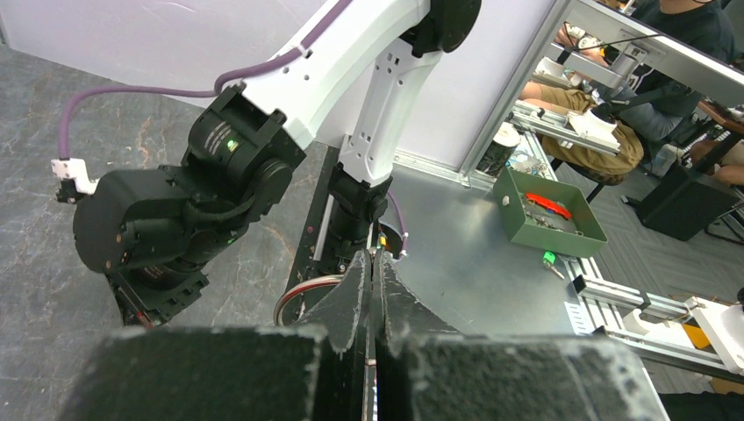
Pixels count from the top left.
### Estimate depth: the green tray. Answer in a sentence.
Measured from the camera, the green tray is 77.6 cm away.

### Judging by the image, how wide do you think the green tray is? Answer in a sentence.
The green tray measures 22.9 cm across.

